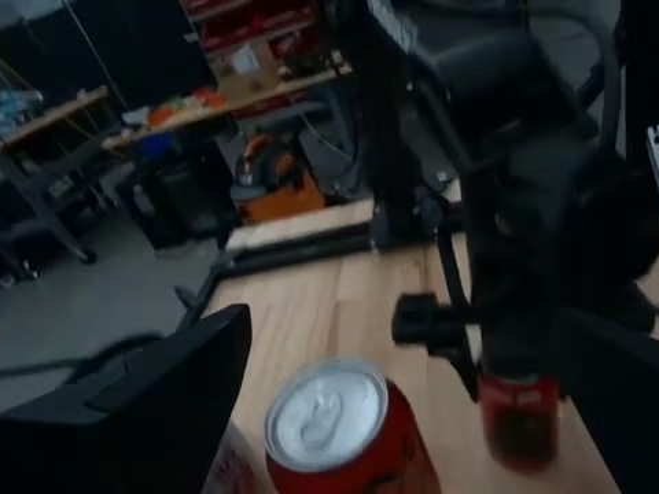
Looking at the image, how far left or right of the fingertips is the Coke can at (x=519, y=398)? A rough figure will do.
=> 0.11 m to the right.
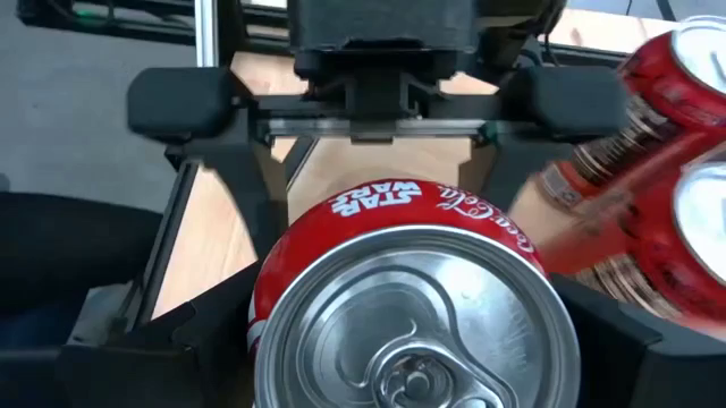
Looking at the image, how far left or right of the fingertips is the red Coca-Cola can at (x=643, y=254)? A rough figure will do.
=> 0.10 m to the right.
